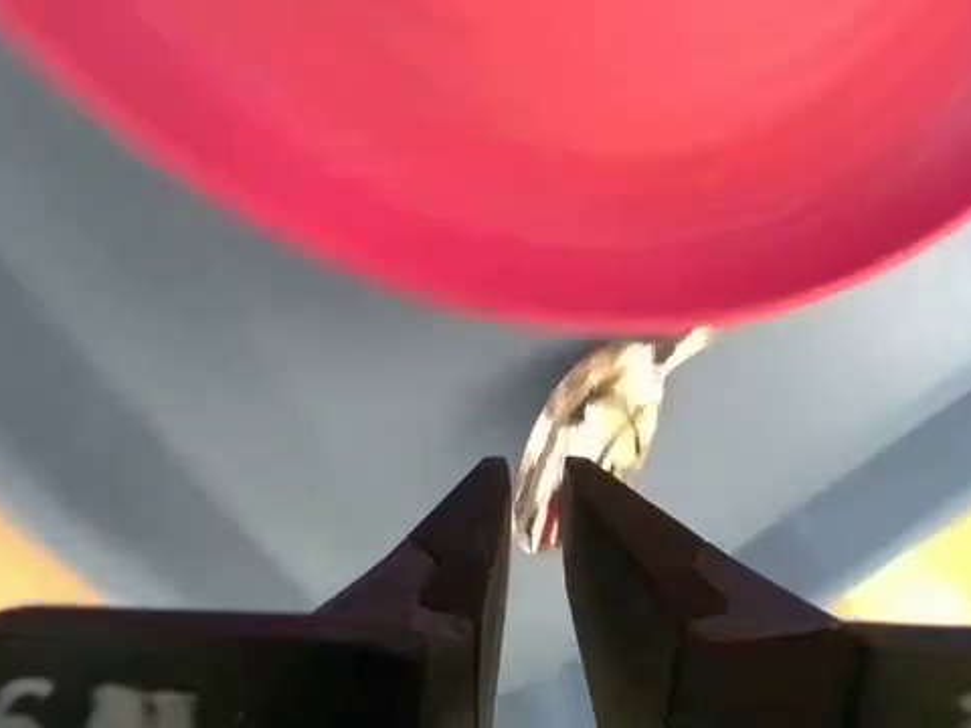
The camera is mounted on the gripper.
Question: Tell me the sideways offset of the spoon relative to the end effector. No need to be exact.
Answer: right: 2 cm

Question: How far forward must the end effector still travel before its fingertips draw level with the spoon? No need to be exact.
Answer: approximately 4 cm

